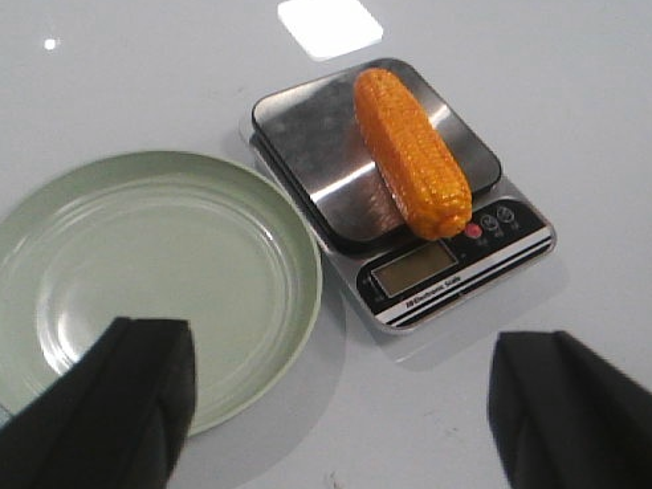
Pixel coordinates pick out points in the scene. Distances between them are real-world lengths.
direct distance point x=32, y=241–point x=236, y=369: 151 mm
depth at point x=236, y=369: 376 mm
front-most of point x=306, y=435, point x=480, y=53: Point x=306, y=435
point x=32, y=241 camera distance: 407 mm
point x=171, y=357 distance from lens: 101 mm
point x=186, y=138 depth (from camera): 489 mm
